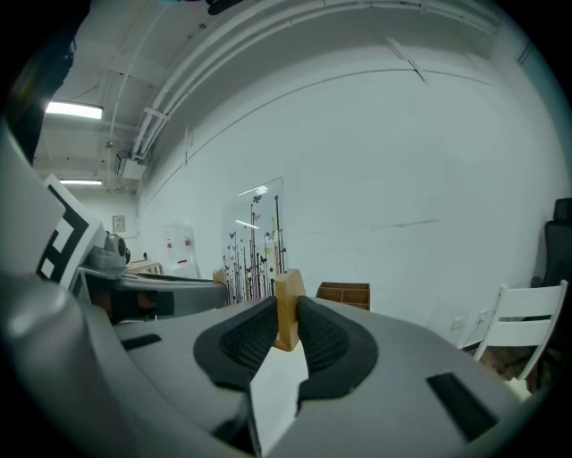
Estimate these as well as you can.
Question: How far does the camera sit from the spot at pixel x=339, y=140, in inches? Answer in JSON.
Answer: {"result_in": 27.0}

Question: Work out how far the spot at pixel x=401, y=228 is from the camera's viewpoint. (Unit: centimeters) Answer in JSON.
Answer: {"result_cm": 59.2}

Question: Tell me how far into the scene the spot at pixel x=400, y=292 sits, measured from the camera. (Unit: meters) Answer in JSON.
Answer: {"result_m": 0.599}

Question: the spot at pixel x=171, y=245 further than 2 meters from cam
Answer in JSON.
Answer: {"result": false}

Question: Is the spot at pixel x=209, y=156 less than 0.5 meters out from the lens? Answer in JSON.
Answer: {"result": false}

